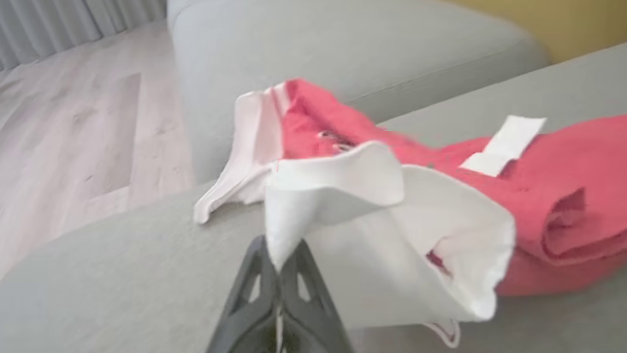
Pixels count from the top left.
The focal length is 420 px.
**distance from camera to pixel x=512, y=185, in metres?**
0.228

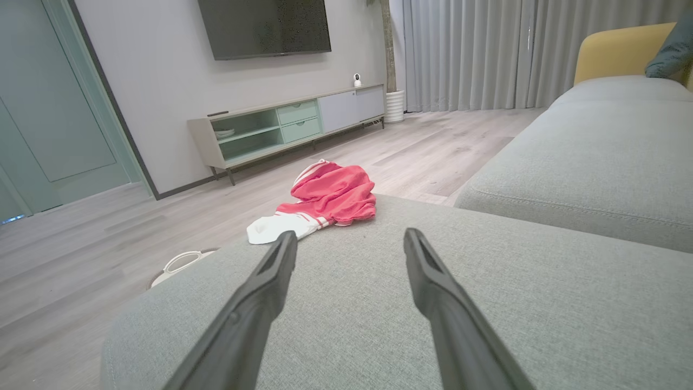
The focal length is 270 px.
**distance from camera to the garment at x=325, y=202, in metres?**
0.473

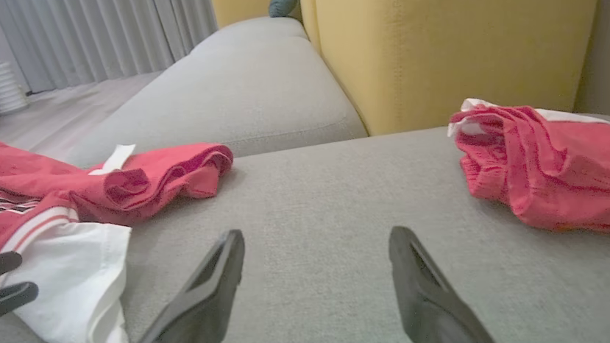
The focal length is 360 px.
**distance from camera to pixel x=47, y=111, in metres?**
2.831

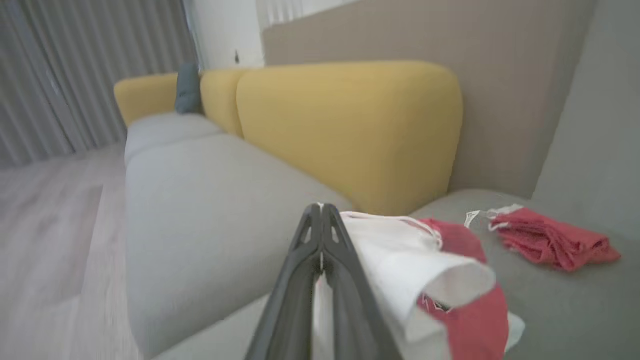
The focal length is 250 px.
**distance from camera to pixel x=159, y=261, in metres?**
0.503

